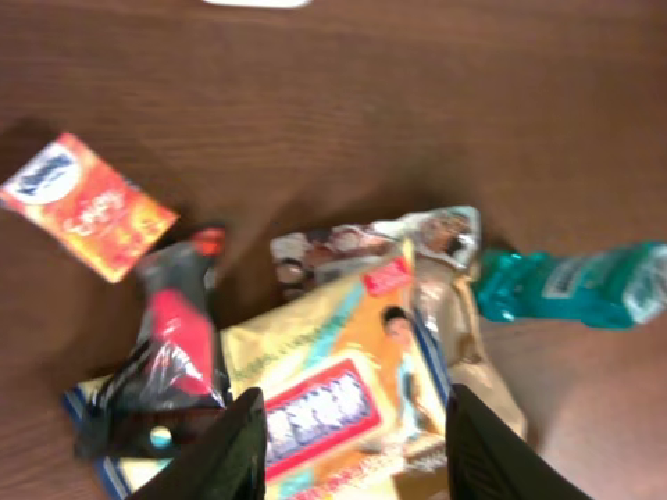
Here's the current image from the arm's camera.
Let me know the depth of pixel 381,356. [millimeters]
262 millimeters
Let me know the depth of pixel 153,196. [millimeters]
295 millimeters
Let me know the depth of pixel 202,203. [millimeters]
305 millimeters
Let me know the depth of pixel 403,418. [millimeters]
256 millimeters
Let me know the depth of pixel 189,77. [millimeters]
312 millimeters
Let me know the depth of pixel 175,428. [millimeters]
231 millimeters
